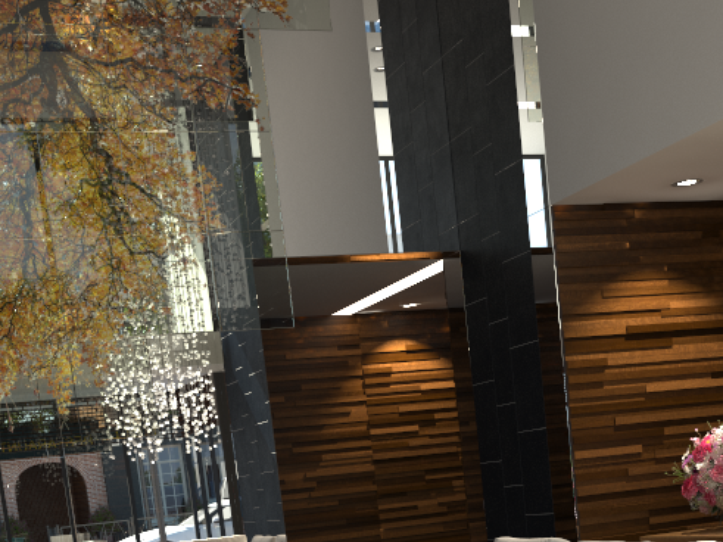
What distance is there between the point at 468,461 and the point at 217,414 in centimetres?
197

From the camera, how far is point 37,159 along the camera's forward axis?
25.3 ft

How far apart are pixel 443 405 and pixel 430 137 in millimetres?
3555

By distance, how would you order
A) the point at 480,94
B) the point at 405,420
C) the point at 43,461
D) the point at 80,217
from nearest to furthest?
the point at 80,217, the point at 43,461, the point at 480,94, the point at 405,420

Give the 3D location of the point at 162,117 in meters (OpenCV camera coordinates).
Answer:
(-1.13, -0.83, 8.02)

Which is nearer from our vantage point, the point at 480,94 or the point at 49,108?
the point at 49,108

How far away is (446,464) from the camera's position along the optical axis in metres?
12.3

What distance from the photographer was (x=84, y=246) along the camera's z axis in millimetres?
7720

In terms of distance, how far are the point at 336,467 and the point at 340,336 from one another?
1.20 meters

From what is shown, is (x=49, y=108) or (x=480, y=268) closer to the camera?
(x=49, y=108)

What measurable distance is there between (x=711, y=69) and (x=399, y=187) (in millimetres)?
3114

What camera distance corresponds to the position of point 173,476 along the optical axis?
8549 millimetres

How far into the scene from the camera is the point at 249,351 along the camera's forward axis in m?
8.88

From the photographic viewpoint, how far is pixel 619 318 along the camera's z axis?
27.3ft

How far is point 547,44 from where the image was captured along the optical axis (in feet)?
27.2

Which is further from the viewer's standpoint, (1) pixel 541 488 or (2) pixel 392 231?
(2) pixel 392 231

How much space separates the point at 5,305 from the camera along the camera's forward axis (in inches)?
296

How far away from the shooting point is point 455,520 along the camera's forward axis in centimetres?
1230

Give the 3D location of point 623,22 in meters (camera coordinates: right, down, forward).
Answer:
(1.41, -1.26, 7.50)

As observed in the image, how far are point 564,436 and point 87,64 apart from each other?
11.5ft

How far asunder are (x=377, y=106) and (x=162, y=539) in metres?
3.32

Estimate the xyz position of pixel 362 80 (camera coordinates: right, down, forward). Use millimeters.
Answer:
(21, -1223, 9508)

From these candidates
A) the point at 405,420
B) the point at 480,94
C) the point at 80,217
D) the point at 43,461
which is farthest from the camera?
the point at 405,420
